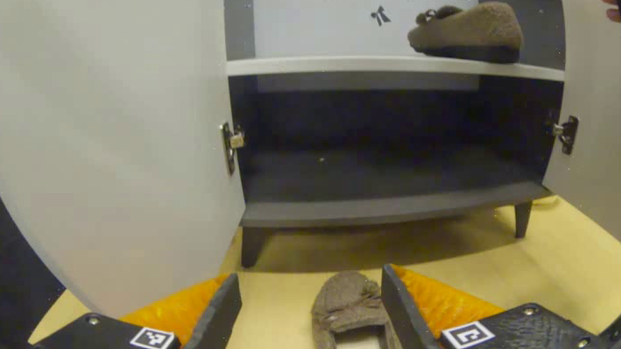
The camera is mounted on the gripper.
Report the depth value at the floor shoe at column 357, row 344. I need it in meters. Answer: Around 0.259 meters.
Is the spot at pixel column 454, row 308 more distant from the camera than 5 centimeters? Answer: Yes.
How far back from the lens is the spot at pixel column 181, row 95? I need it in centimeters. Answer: The spot at pixel column 181, row 95 sits about 18.1 centimeters away.
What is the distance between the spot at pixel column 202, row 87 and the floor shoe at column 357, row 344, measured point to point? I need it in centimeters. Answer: They're about 33.5 centimeters apart.
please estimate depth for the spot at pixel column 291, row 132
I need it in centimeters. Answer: I'd say 54.9 centimeters.
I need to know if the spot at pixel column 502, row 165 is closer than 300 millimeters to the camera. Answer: No.
